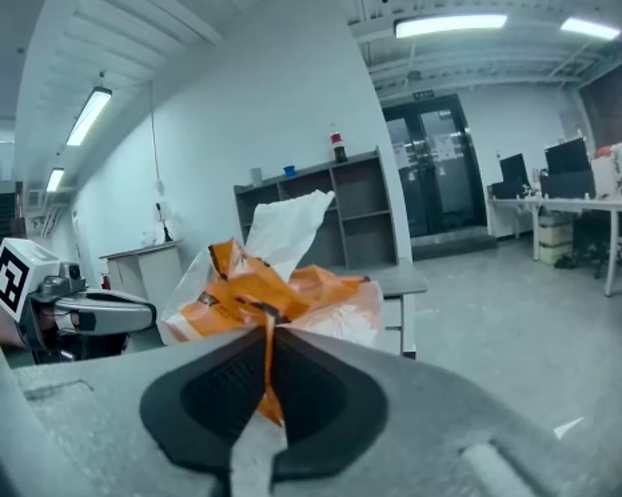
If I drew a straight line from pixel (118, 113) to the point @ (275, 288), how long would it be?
Roughly 3.336 metres.
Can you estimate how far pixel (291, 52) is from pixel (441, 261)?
Roughly 3.442 metres.
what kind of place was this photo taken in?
an indoor office or lab space
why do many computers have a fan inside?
it blows air over the hot parts so they don't overheat.
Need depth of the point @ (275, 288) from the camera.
Roughly 0.112 metres.
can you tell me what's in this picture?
a gripper's wide-angle view shows a crumpled orange and clear plastic wrapper in front of it, with grey shelves, glass doors and desks with monitors in the room behind.
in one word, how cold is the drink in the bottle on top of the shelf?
unknown
